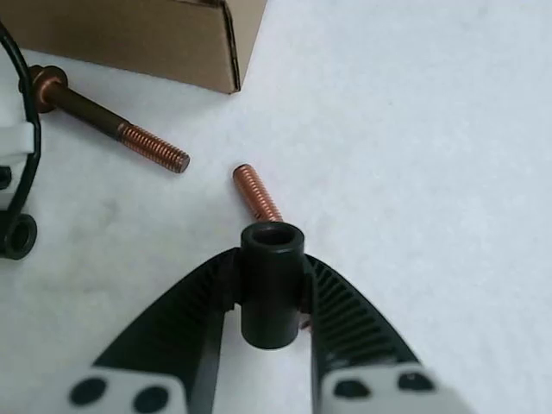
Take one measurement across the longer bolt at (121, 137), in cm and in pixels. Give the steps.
Physical size ≈ 6.4 cm
Endpoints: (34, 79), (169, 170)
Size in pixels = √((169 − 34)² + (170 − 79)²) = 163 px
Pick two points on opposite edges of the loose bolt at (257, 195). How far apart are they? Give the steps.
Physical size ≈ 1.0 cm
Endpoints: (245, 202), (267, 190)
Size in pixels = √((267 − 245)² + (202 − 190)²) = 25 px
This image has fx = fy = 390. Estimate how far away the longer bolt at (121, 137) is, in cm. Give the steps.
Depth = focal length × physical size ÷ size in pixels = 390 × 6.4 ÷ 163 = 15.3 cm
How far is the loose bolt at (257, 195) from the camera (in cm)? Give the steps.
Depth = focal length × physical size ÷ size in pixels = 390 × 1.0 ÷ 25 = 15.6 cm
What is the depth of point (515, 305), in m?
0.15
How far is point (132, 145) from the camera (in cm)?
15.8
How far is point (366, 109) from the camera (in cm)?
17.3
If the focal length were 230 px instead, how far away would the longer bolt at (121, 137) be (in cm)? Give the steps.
Depth = focal length × physical size ÷ size in pixels = 230 × 6.4 ÷ 163 = 9.0 cm
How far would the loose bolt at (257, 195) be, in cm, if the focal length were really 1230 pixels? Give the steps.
Depth = focal length × physical size ÷ size in pixels = 1230 × 1.0 ÷ 25 = 49.2 cm
